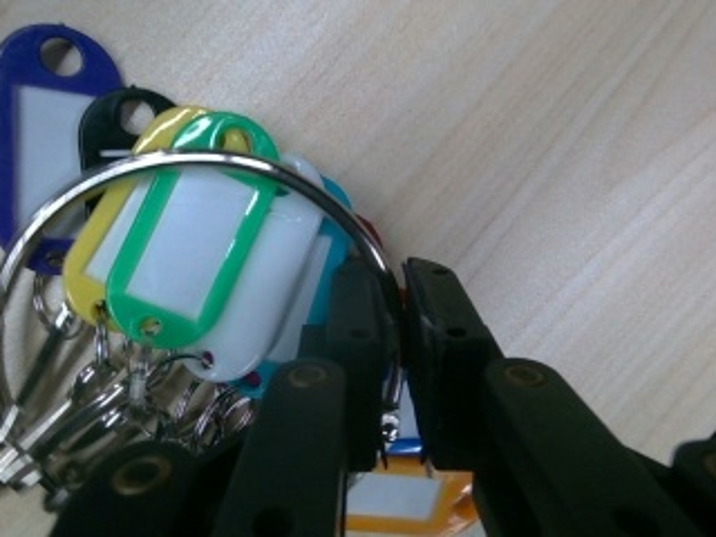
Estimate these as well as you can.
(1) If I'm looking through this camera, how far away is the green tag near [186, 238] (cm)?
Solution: Estimated at 9.1 centimeters.
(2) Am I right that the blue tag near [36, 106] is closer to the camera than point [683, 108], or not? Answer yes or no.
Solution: Yes.
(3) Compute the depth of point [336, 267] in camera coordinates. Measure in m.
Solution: Roughly 0.088 meters from the viewpoint.
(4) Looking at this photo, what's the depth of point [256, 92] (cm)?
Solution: 10.0 centimeters or so.
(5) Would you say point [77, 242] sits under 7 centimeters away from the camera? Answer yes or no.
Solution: No.
